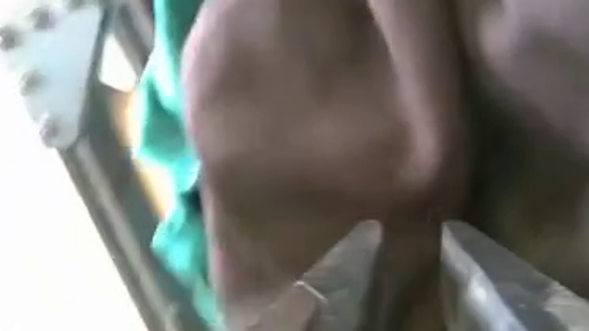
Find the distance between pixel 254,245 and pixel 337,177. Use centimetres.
2.6 centimetres
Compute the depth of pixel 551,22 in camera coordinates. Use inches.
3.7 inches
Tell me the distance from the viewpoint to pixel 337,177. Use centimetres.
11.1 centimetres
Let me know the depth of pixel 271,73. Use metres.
0.114 metres
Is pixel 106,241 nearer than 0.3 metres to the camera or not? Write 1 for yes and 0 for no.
1
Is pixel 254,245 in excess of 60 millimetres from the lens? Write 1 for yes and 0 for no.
1
